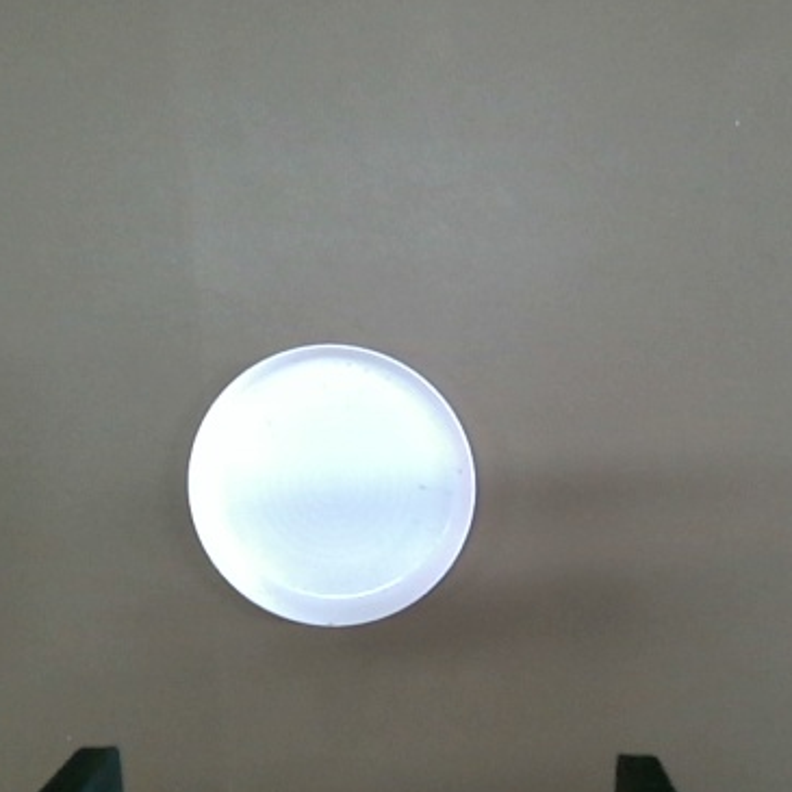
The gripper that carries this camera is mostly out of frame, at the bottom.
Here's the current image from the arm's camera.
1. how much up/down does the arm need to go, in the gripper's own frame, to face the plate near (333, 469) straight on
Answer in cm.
Up: 1.3 cm.
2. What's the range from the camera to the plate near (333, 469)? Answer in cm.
55.6 cm.
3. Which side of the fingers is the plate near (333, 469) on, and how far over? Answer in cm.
Left: 5.1 cm.
